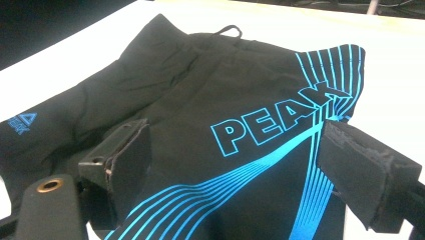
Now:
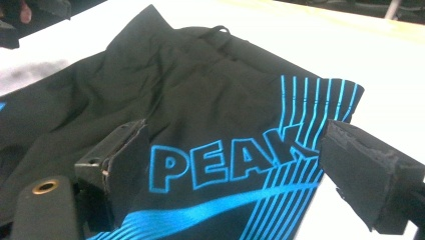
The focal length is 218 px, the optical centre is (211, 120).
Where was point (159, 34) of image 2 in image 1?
[172, 39]
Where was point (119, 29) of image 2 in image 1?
[129, 39]
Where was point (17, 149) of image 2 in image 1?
[56, 152]
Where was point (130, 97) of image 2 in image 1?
[156, 97]
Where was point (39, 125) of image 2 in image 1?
[72, 129]
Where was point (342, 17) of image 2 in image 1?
[336, 13]
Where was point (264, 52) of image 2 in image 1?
[273, 48]
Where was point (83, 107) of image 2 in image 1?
[111, 110]
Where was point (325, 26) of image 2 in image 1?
[322, 22]
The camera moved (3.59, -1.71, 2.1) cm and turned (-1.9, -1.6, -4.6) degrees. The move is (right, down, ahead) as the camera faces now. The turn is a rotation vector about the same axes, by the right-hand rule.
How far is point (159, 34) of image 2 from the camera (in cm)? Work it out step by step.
Same point in image 1: (172, 39)
Lens distortion: small
Without the rotation = (172, 39) rotated by (1.9, 1.6, 4.6) degrees = (185, 28)
Shift in x = 185 − 159 = 26 px
Pixels from centre = 185 − 211 = -26 px
Depth = (focal length × move right − pixels from centre × move ahead) / shift = (218 × 3.59 − (-26) × 2.1) / 26 = (782.62 − (-54.6)) / 26 = 837.22 / 26 = 32.2 cm
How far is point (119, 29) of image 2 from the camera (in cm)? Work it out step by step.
Same point in image 1: (129, 39)
Lens distortion: small
Without the rotation = (129, 39) rotated by (1.9, 1.6, 4.6) degrees = (142, 25)
Shift in x = 142 − 119 = 23 px
Pixels from centre = 142 − 211 = -69 px
Depth = (focal length × move right − pixels from centre × move ahead) / shift = (218 × 3.59 − (-69) × 2.1) / 23 = (782.62 − (-144.9)) / 23 = 927.52 / 23 = 40.3 cm
